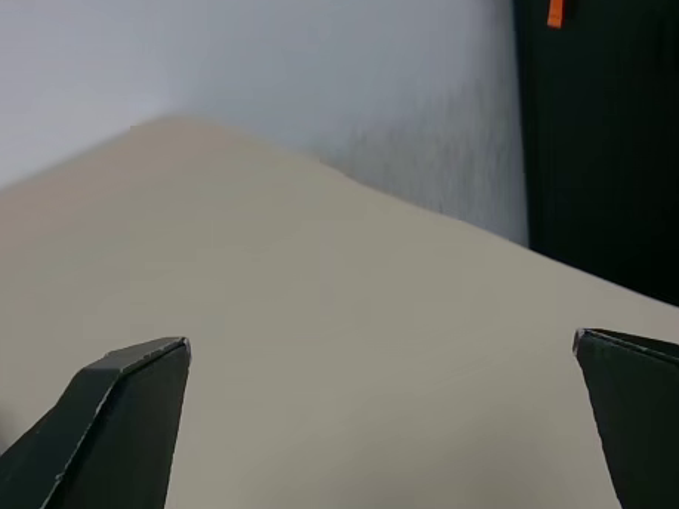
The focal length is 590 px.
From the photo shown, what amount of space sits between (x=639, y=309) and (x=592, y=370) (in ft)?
0.537

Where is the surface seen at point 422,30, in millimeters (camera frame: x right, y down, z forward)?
(118, -322, 867)

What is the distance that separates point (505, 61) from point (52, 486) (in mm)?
1028

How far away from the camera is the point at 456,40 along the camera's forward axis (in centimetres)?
90.7

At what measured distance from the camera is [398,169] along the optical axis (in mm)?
922

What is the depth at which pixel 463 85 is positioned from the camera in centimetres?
94.5

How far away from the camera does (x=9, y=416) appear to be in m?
0.295

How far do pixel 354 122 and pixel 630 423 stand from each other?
792mm

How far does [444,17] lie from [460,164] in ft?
0.773

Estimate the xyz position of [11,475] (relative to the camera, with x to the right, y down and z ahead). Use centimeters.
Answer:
(-3.5, 2.3, 5.8)

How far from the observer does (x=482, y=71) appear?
3.148ft

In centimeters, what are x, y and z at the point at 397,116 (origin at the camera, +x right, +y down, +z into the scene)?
(8.5, -20.4, 88.9)

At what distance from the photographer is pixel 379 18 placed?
32.42 inches

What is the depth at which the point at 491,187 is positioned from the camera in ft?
3.494

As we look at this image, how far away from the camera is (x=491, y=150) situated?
3.390 feet

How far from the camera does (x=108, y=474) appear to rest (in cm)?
6.6
